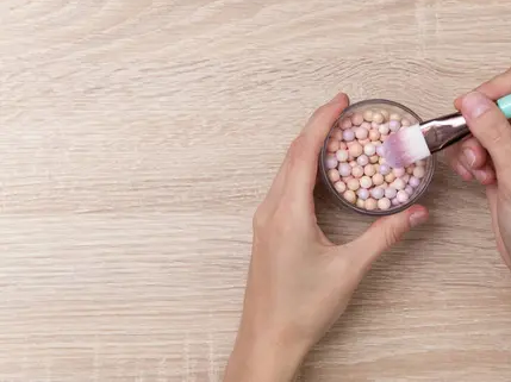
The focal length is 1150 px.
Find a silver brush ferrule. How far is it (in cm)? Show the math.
Location: (444, 131)
Edges: (424, 139), (466, 123)
Span in the image = sqrt((466 - 424)^2 + (139 - 123)^2) = 45 px
True span: about 2.7 cm
Distance from the camera = focal length * true span / span in the image = 1150 * 2.7 / 45 = 69.0 cm
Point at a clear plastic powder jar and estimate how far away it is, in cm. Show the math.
Location: (367, 161)
Edges: (355, 104), (387, 213)
Span in the image = sqrt((387 - 355)^2 + (213 - 104)^2) = 114 px
True span: about 7.2 cm
Distance from the camera = focal length * true span / span in the image = 1150 * 7.2 / 114 = 72.6 cm
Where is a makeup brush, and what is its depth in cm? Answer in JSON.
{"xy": [509, 106], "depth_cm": 68.5}
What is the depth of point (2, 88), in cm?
75.4
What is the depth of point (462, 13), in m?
0.781
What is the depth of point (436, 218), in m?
0.767
